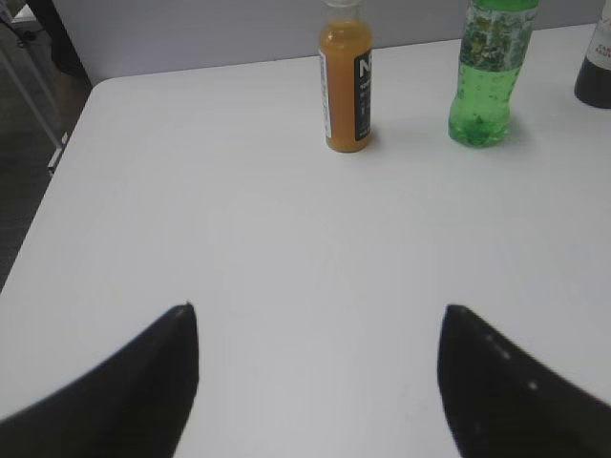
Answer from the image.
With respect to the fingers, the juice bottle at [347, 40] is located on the right.
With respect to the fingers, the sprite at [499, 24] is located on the right.
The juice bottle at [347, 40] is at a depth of 0.400 m.
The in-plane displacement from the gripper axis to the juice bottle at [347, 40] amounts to 0.029 m to the right and 0.072 m up.
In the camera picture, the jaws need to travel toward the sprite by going up.
